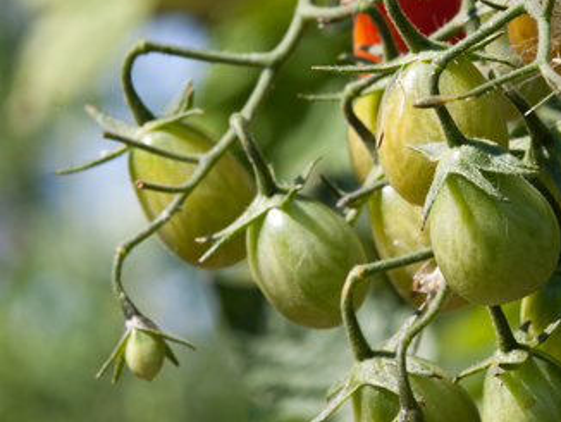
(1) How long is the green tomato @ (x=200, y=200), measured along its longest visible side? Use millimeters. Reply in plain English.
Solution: It's 36 millimetres long.
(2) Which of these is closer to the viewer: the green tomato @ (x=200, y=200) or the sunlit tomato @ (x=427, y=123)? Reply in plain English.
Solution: Going with the sunlit tomato.
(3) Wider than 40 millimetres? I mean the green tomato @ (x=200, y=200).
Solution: No
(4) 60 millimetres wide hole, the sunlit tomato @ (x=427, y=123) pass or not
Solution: Yes
